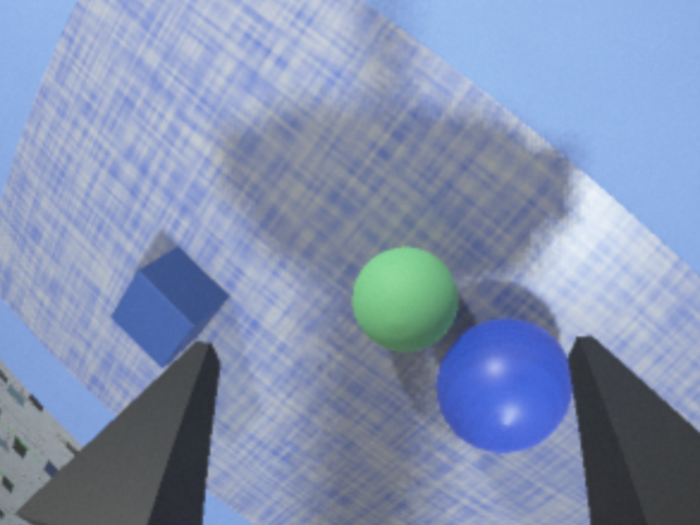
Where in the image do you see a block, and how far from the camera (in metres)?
(168, 306), 0.232 metres

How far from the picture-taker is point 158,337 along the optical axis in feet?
0.79

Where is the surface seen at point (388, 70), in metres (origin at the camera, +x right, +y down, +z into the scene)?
(0.015, -0.078, 0.205)

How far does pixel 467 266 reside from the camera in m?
0.23

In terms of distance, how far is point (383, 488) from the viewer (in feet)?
0.94

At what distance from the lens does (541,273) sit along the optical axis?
219 millimetres

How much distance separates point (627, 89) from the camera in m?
0.18

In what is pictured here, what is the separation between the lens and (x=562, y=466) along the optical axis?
252 mm

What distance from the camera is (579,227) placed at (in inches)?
8.16

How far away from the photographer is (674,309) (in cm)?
20.8

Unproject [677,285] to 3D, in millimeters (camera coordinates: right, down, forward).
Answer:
(143, 14, 204)

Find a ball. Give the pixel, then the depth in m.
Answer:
(404, 299), 0.194 m
